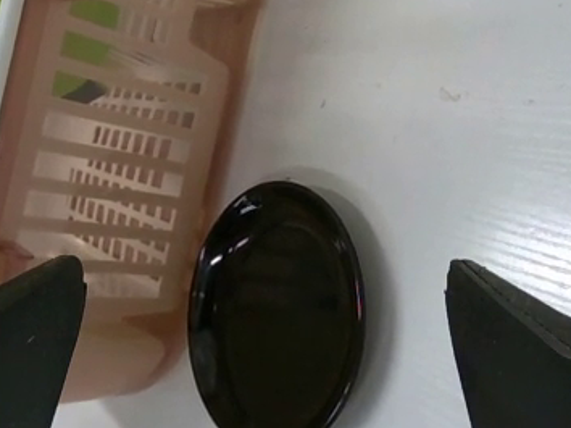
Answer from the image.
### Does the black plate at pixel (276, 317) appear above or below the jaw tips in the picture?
below

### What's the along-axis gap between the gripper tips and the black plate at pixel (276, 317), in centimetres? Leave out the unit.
9.5

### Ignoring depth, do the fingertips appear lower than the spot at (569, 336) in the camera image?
no

